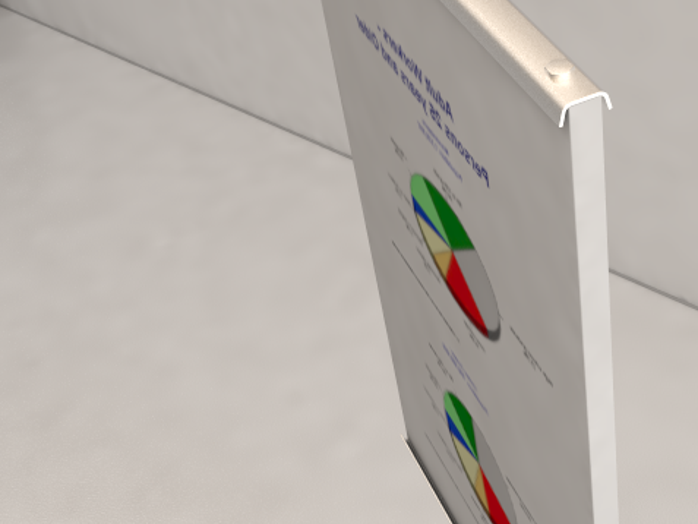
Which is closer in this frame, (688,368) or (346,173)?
(688,368)

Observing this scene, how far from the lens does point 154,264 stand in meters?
4.19

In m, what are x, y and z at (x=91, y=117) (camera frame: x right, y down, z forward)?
(-0.95, -0.54, 4.89)

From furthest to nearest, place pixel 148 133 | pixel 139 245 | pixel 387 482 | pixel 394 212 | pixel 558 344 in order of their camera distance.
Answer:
pixel 148 133 > pixel 139 245 > pixel 387 482 > pixel 394 212 > pixel 558 344

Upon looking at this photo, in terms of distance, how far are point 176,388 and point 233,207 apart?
808 mm

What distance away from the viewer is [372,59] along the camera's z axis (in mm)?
1448

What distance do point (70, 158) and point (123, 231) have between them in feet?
1.71

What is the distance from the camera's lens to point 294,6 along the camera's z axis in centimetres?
416

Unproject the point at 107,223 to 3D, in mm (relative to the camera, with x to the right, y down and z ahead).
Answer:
(-802, -131, 4390)

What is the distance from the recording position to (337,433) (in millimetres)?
3529

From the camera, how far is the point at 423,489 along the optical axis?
334 cm

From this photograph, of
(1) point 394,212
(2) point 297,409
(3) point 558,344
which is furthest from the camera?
(2) point 297,409

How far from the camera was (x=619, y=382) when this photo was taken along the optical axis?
3.50 meters

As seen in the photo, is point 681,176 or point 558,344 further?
point 681,176

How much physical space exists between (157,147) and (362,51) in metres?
3.28

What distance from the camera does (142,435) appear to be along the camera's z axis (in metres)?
3.64

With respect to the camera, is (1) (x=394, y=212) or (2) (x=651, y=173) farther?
(2) (x=651, y=173)

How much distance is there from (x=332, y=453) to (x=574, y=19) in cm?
131

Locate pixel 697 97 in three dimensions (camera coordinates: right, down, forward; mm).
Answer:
(871, -412, 3188)

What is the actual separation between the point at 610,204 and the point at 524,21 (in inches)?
106

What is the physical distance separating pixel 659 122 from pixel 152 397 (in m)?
1.61

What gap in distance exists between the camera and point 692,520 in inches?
123

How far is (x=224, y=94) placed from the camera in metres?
4.79
